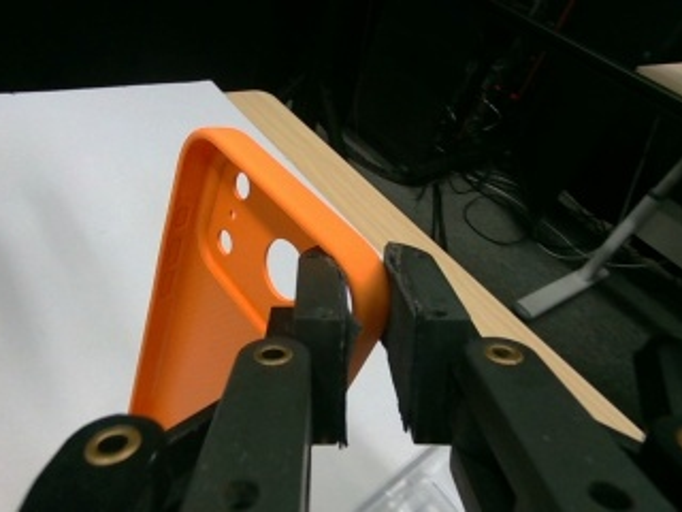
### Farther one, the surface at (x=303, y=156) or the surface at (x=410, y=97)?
surface at (x=410, y=97)

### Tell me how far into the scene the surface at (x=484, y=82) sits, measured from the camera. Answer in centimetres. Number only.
180.2

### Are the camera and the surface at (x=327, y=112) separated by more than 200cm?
no

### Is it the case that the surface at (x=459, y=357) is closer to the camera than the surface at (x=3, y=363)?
yes

